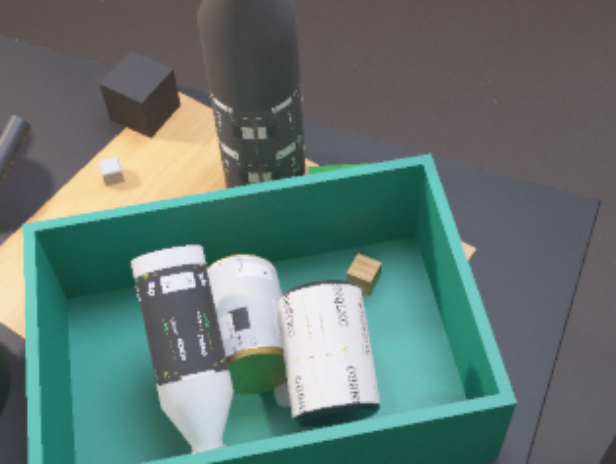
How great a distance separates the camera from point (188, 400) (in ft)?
2.490

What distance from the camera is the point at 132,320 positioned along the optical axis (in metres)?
0.930

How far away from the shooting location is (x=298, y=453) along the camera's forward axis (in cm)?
73.6

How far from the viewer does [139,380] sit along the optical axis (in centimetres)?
89.1

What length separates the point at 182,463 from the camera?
719 millimetres

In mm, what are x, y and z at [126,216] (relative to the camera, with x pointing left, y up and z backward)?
(165, 14, -860)

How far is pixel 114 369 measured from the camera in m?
0.900

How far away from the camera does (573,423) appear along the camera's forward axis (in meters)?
1.526

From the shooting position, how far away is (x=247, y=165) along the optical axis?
94.5cm

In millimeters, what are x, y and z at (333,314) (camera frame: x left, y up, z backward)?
(-21, -68, -777)

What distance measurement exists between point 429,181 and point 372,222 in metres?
0.094

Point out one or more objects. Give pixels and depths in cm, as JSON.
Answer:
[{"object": "can", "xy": [249, 322], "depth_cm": 82.3}, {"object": "bottle", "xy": [184, 343], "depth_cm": 76.6}]
